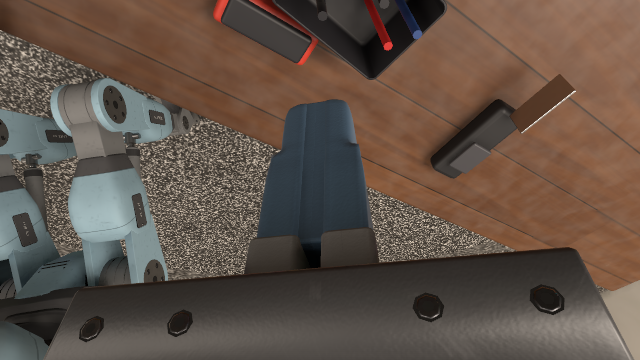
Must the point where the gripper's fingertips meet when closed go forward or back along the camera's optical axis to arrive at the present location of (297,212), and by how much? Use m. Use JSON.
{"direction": "back", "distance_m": 0.044}

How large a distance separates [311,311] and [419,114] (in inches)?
23.66

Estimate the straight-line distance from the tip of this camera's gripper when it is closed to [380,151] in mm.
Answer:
562

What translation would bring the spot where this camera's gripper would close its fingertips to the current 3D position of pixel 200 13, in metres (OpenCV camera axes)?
(-0.158, -0.205, 0.357)

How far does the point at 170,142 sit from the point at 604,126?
57.45 inches

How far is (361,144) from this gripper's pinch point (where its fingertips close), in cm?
54.2

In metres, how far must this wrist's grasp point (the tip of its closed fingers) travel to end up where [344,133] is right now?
0.027

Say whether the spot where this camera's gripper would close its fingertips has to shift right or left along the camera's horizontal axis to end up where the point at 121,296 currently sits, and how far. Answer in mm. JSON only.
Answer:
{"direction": "left", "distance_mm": 41}

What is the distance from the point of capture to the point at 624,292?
2753 mm

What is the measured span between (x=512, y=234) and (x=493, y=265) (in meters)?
0.949

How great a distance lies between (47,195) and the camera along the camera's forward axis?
1.766 m

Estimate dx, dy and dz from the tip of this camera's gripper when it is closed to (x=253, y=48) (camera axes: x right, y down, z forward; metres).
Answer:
(-0.096, -0.173, 0.395)

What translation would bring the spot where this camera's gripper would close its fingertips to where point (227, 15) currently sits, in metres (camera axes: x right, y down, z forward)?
(-0.112, -0.183, 0.314)

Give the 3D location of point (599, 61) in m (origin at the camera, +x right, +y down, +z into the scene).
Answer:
(0.427, -0.181, 0.572)

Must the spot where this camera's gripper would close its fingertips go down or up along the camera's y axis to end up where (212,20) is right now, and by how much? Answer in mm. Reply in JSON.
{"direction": "up", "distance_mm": 199}

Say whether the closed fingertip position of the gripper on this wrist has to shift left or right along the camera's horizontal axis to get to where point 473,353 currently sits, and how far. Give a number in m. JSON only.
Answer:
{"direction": "right", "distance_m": 0.020}

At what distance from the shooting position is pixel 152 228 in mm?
1002

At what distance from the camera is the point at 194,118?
146.9 centimetres

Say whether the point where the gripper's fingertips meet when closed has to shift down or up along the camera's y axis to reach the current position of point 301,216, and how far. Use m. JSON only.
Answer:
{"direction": "down", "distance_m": 0.021}

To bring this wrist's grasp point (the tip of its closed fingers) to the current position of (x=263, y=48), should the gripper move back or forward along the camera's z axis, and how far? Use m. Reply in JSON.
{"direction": "forward", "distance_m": 0.396}
